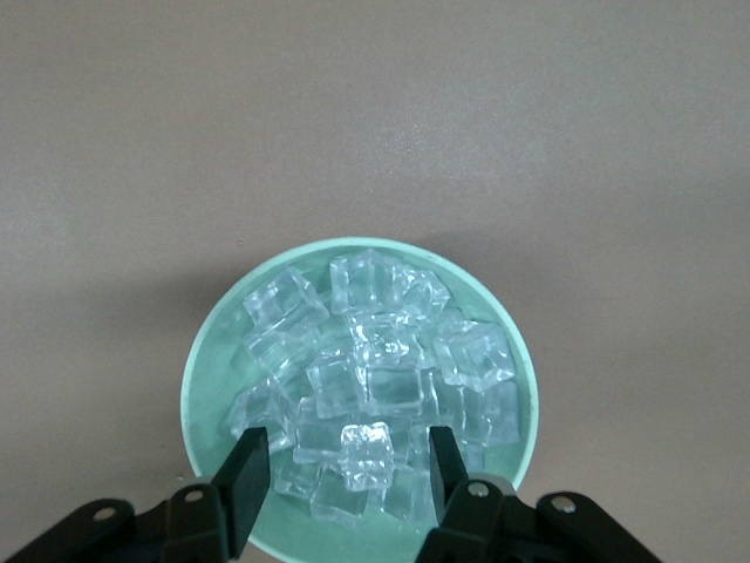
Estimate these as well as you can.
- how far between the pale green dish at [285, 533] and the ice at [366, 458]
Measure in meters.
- roughly 0.044 meters
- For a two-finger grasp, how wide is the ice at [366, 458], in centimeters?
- roughly 2.3 centimeters
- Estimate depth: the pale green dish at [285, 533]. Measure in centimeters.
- roughly 18.5 centimeters
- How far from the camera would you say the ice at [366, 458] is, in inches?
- roughly 7.5 inches
